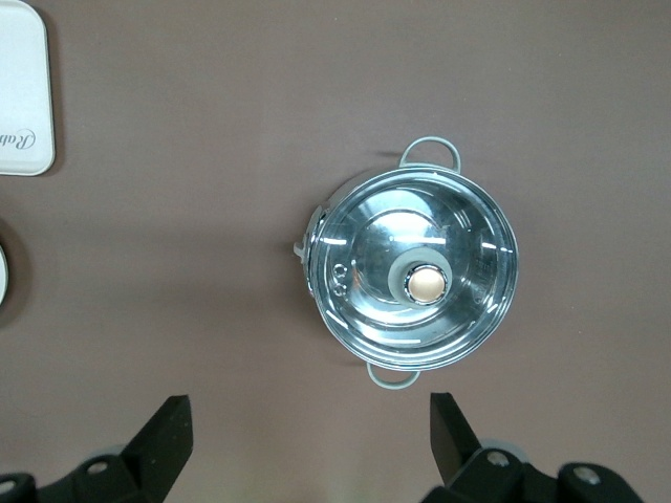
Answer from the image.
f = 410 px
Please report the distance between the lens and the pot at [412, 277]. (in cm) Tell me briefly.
Depth: 41.6 centimetres.
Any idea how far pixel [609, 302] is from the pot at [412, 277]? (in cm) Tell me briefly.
Approximately 39.5 centimetres.
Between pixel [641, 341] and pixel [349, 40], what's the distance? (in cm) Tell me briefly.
Best guess: 62.8 centimetres.
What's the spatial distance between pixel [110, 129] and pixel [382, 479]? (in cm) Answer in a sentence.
That's roughly 66.3 centimetres.
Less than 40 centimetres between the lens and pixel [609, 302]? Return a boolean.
false
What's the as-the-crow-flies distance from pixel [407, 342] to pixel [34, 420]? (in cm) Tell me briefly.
Best guess: 57.8 centimetres.
